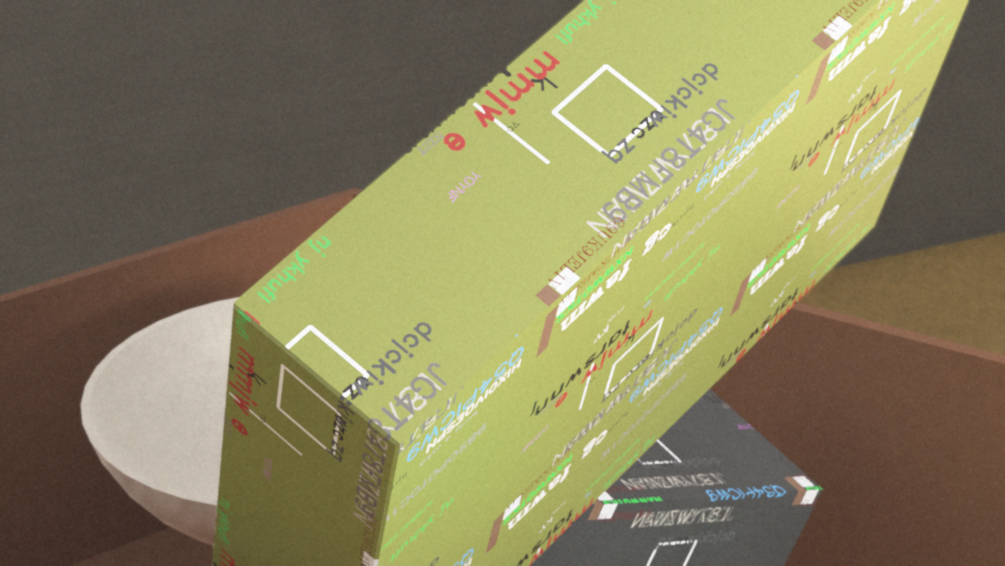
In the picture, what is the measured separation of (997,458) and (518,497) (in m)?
0.269

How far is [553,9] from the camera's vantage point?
3.597 meters

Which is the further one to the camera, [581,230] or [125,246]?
[125,246]

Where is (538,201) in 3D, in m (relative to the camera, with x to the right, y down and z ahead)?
(0.009, -0.020, 0.746)

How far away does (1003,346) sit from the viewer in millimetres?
3570

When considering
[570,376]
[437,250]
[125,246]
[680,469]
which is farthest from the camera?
[125,246]

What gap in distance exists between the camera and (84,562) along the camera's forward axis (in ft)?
3.929

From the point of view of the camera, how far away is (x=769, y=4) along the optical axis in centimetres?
78.8

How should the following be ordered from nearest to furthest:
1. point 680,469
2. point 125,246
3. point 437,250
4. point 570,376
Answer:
point 437,250
point 570,376
point 680,469
point 125,246

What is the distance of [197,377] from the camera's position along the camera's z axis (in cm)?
115.8

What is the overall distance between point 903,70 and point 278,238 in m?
0.429

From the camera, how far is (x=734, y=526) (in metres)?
1.017

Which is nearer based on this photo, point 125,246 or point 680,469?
point 680,469

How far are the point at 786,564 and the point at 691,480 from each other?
0.464 ft

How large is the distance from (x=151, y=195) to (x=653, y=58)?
8.803ft

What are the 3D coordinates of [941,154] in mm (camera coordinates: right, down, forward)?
(578, -169, 3919)

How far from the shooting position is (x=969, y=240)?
13.027 ft

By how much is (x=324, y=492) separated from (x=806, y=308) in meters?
0.379

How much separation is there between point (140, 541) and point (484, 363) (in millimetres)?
523

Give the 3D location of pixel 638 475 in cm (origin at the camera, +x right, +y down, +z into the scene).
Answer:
(4.5, 6.4, 99.1)

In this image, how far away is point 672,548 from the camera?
39.42 inches

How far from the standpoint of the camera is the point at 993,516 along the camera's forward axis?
105.1 centimetres
